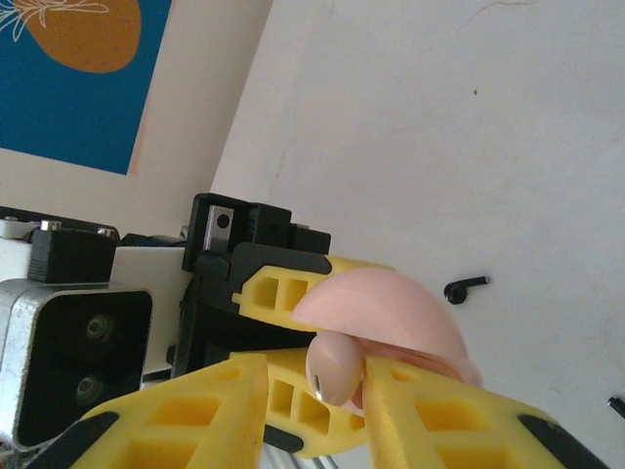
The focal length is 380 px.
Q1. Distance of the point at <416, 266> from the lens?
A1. roughly 316 mm

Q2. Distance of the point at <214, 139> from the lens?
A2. roughly 722 mm

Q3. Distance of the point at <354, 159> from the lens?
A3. roughly 395 mm

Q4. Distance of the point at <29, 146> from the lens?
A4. roughly 580 mm

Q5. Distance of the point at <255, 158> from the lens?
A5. roughly 569 mm

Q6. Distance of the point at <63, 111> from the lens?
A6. roughly 584 mm

